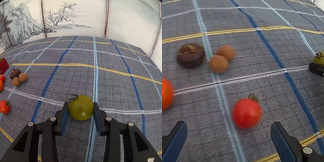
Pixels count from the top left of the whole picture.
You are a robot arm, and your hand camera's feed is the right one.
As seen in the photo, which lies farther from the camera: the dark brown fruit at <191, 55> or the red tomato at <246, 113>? the dark brown fruit
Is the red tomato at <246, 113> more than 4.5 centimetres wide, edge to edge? no
